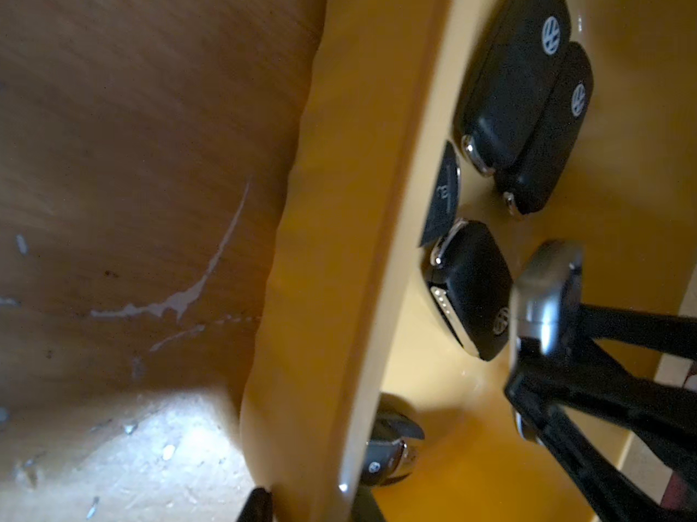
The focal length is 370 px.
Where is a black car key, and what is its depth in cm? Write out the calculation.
Pixel: (527, 181)
Edges: (510, 207), (590, 64)
Apparent size = sqrt((590 - 510)^2 + (207 - 64)^2) = 164 px
Physical size ≈ 6.6 cm
Distance from the camera = focal length * physical size / apparent size = 370 * 6.6 / 164 = 14.9 cm
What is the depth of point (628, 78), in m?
0.16
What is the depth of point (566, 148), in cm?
16.0
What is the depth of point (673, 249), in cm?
14.6
